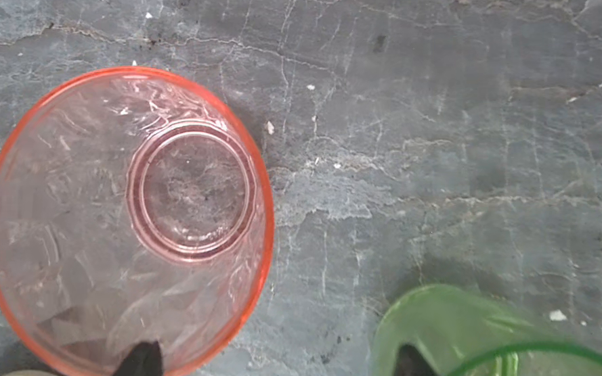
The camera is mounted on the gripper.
closer one? point x=181, y=351 / point x=256, y=61 point x=181, y=351
Let me know the depth of point x=152, y=207. (Unit: mm) 219
What distance is point x=487, y=235 from the camera at (mm)? 221
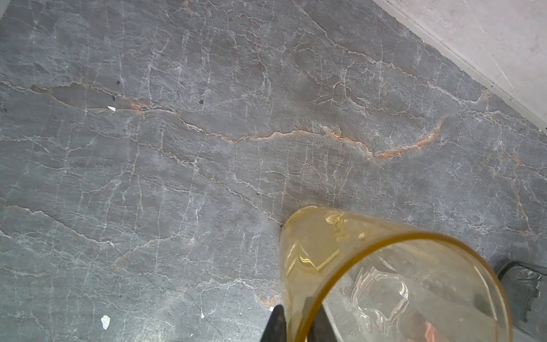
Let me know the depth of point x=18, y=58. (Unit: mm) 195
What distance is point x=337, y=170 from the camera at (mm)? 213
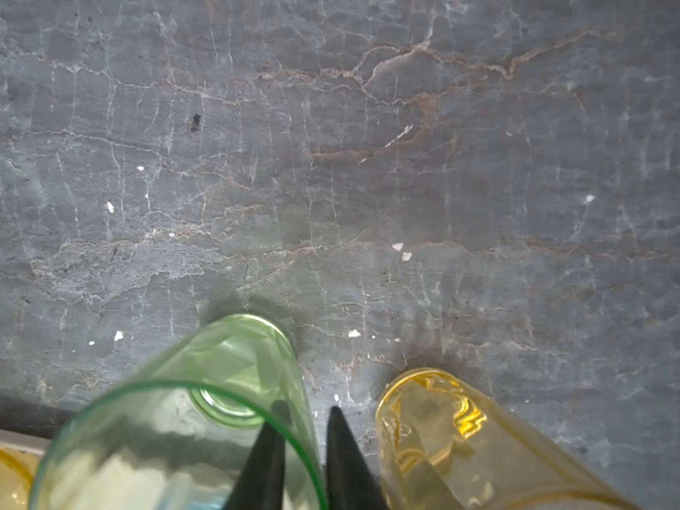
Let me know the depth of point x=528, y=269. (Unit: mm) 179
What distance is point x=433, y=167 from the camera at (mm)? 165
